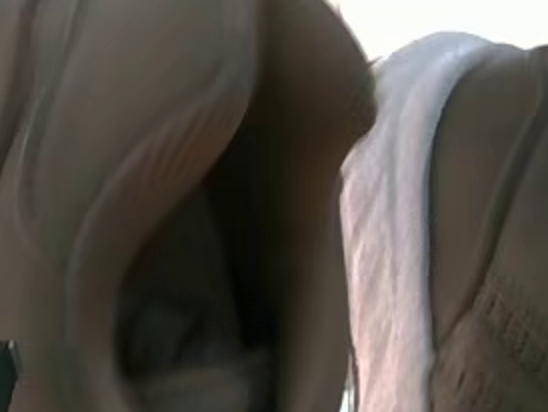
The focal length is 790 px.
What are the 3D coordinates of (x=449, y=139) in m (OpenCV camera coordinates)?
(0.051, -0.019, 0.240)

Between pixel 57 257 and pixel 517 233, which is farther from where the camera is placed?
pixel 517 233

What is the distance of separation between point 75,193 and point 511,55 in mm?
179

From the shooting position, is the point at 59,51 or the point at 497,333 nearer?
the point at 59,51

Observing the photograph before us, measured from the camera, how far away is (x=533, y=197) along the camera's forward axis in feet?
0.724

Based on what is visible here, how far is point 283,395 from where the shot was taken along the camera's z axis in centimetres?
13.6

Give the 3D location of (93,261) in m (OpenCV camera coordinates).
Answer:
(-0.024, 0.007, 0.102)

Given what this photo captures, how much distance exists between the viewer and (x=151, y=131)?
10.0 cm

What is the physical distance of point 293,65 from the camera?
0.110 metres

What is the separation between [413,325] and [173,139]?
0.153 m

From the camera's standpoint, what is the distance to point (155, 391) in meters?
0.126

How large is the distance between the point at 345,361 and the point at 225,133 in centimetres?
5.7

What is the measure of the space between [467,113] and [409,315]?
0.061m

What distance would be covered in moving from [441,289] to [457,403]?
0.109 ft

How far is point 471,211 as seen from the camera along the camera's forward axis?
0.751 feet

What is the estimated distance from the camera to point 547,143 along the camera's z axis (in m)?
0.224

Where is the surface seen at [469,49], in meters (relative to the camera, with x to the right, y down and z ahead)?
(0.059, -0.047, 0.252)

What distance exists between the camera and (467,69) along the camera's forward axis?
246 millimetres

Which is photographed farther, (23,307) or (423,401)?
(423,401)

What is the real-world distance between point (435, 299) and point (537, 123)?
0.056 metres

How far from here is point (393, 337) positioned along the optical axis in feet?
0.793
